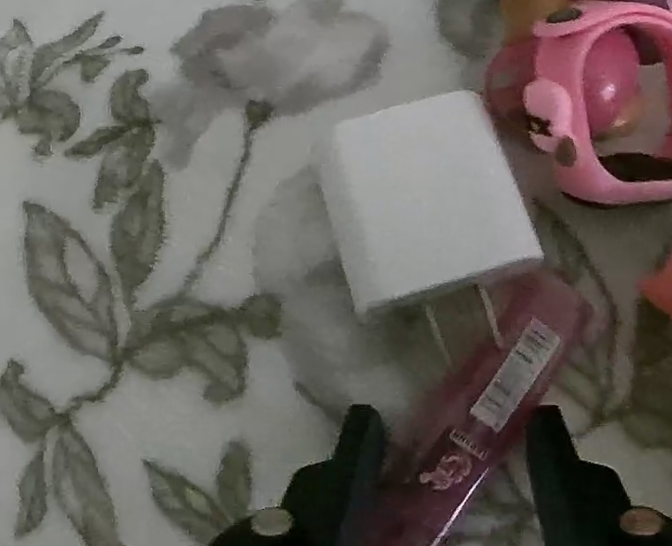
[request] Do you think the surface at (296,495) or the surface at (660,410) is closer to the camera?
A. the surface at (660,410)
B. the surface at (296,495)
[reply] B. the surface at (296,495)
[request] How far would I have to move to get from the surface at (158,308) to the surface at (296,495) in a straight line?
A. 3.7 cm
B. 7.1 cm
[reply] B. 7.1 cm
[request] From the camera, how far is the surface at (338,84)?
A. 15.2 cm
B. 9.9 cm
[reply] A. 15.2 cm
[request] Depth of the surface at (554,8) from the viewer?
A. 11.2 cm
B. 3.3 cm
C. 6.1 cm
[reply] A. 11.2 cm
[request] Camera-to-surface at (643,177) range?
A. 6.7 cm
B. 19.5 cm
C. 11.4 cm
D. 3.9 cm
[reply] C. 11.4 cm
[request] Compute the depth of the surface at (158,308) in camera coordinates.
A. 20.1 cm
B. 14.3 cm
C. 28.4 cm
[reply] B. 14.3 cm
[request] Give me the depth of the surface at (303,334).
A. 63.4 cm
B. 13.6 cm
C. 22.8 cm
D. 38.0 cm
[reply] B. 13.6 cm
